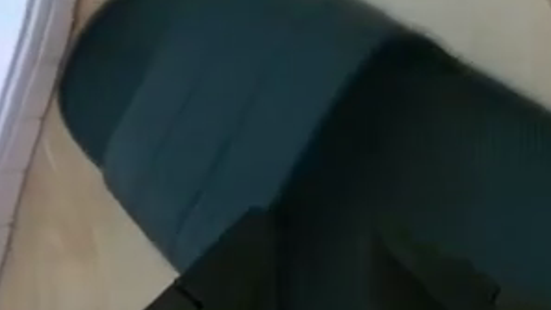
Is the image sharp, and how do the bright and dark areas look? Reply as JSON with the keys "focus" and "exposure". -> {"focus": "soft and blurry", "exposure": "dark areas show little detail, while the background is bright"}
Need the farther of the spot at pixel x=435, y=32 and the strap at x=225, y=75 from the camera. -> The spot at pixel x=435, y=32 is further away.
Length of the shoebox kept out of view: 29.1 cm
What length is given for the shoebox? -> 29.1 cm
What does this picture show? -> A close, tilted view from a robot or hand-held gripper shows what looks like a dark slip-on sandal with a wide band, resting on a light tan surface.
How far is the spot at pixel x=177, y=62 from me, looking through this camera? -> That's 17.5 cm.
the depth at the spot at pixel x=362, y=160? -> That's 17.6 cm.
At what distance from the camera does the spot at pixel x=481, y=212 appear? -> About 16.6 cm.
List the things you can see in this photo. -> Dark slide sandal, pale surface, black gripper, whitish curved edge
